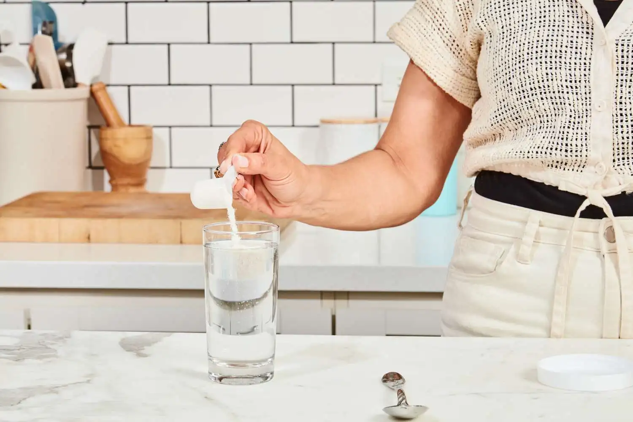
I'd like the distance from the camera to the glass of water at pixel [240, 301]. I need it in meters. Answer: about 1.130 meters
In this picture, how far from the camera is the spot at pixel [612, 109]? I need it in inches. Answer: about 50.9 inches
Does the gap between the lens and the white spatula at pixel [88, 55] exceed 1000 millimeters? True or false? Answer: true
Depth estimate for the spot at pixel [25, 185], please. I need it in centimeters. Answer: about 191.7 centimeters
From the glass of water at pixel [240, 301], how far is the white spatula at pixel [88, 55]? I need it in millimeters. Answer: about 928 millimeters
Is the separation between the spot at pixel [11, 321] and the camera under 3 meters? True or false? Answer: true
